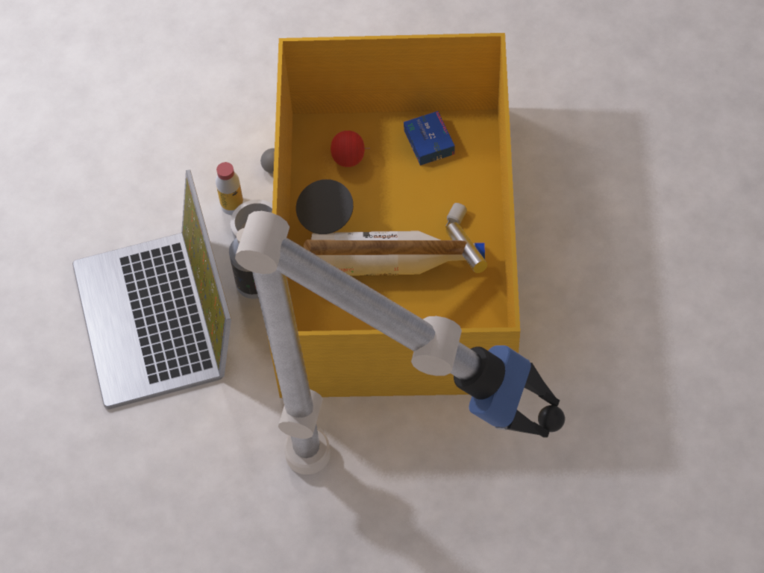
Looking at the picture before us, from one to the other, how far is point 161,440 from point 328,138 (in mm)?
669

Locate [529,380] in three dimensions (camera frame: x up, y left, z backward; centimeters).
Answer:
(-13.5, -21.2, -236.1)

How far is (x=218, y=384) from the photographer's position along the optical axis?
9.218 ft

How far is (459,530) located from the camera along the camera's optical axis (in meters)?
2.660

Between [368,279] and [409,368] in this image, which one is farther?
[368,279]

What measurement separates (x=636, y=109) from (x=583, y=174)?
0.587 feet

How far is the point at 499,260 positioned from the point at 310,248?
1.301ft

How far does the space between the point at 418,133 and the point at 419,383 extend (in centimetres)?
52.1

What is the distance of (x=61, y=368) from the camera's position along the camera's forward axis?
111.64 inches

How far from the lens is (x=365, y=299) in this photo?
2198 millimetres

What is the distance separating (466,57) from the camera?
2.944 meters

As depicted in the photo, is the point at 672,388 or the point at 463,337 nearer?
the point at 463,337

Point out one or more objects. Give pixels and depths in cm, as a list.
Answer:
- hammer [405, 248]: 277.7 cm
- bottle [228, 188]: 291.2 cm

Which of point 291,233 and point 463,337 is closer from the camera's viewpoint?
point 463,337

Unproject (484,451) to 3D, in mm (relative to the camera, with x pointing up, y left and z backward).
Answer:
(-273, -170, -2730)

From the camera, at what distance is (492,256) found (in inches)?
114.83

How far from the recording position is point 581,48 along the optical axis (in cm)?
314.8

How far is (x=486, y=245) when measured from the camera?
9.606ft
